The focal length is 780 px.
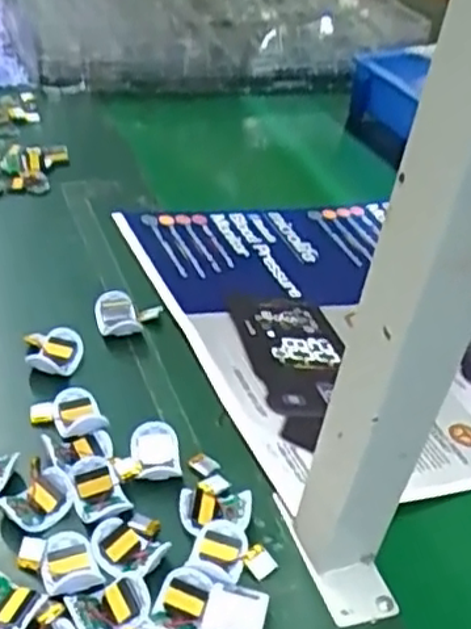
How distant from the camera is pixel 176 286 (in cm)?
64.7

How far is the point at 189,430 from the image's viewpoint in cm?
52.5

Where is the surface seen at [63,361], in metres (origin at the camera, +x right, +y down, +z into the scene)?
(-0.122, 0.034, 0.548)

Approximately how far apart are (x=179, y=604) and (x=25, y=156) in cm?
51.8

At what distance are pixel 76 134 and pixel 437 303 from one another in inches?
26.85

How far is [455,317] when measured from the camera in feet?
1.07

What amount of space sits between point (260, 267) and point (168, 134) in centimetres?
34.4

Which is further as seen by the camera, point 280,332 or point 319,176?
point 319,176

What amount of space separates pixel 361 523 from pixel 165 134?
2.202 feet

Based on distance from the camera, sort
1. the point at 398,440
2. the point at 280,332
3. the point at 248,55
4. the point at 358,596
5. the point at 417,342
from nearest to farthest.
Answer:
the point at 417,342 → the point at 398,440 → the point at 358,596 → the point at 280,332 → the point at 248,55

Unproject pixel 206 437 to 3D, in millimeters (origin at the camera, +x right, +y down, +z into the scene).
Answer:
(-20, 83, 517)

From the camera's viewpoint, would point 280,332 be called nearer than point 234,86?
Yes

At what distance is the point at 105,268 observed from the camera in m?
0.64

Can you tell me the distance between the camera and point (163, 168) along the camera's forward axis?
1015 millimetres

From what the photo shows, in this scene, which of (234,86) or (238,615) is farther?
(234,86)

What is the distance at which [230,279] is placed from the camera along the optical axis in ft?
2.21

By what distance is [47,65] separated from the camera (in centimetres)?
91.5

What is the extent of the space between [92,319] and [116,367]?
46mm

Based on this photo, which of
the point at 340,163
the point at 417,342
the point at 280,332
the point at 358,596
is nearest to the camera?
the point at 417,342

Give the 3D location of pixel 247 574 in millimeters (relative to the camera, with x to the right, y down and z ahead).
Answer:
(7, 148, 427)

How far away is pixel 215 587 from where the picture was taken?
0.40 meters

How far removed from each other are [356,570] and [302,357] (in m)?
0.20

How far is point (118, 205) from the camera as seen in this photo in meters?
0.78
